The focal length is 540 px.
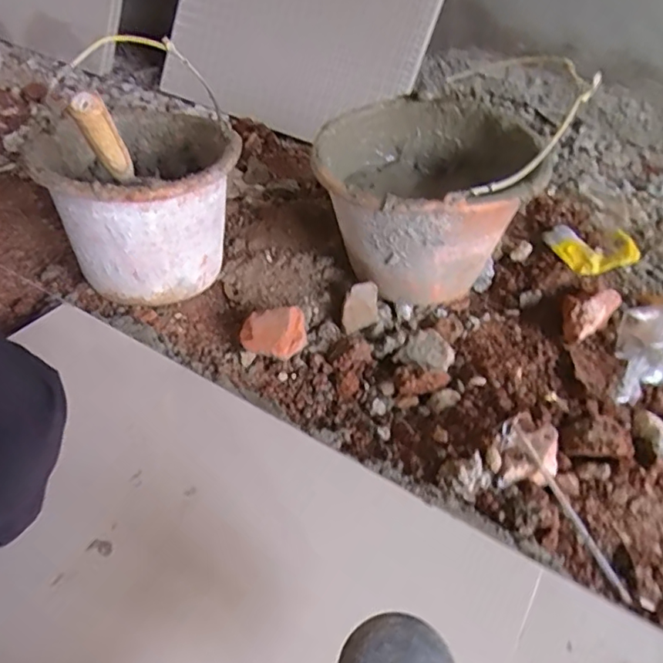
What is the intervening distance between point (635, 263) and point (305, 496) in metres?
0.659

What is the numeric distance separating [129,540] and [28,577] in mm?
76

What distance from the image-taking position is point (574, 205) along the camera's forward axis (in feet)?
3.188

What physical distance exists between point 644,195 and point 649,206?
0.094ft

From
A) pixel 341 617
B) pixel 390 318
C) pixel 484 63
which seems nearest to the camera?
pixel 341 617

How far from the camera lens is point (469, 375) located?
0.688 m

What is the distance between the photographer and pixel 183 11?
1219 mm

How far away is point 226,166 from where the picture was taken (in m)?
0.640

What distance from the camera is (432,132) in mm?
775

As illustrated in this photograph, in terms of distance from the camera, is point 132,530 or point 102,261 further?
point 102,261

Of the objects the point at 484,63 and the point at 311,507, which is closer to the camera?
the point at 311,507

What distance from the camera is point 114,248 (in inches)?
25.38

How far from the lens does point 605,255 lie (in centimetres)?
86.3

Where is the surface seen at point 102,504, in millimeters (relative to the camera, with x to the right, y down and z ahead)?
(-202, 152, 481)

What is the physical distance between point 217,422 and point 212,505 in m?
0.088

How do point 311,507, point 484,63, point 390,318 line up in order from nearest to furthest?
point 311,507
point 390,318
point 484,63

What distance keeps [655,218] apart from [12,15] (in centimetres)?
176.8

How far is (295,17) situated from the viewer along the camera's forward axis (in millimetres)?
1187

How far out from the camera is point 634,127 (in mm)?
1055

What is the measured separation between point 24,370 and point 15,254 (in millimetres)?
450

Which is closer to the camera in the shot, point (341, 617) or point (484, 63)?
point (341, 617)

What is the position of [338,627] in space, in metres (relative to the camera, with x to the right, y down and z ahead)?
(0.005, 0.229, 0.423)

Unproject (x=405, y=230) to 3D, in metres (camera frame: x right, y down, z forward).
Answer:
(0.088, -0.120, 0.640)
